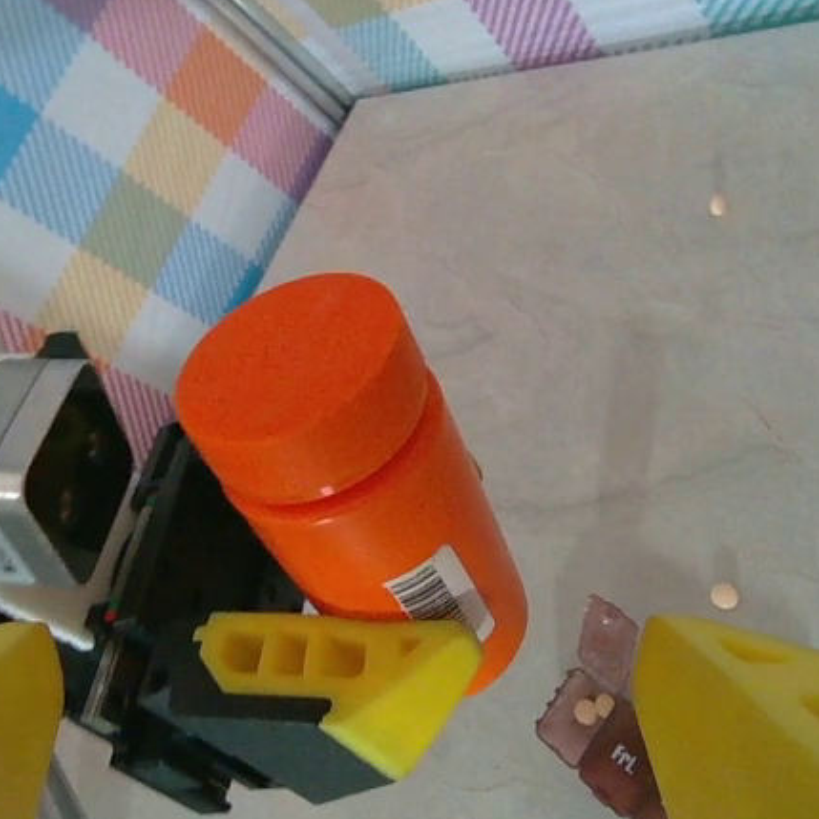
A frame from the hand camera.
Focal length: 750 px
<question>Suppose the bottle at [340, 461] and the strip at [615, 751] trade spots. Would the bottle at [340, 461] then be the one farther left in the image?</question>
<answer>No</answer>
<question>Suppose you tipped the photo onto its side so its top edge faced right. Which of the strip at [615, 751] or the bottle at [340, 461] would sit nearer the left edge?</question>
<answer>The strip</answer>
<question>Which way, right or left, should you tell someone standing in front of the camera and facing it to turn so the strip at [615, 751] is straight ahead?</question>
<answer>Left</answer>
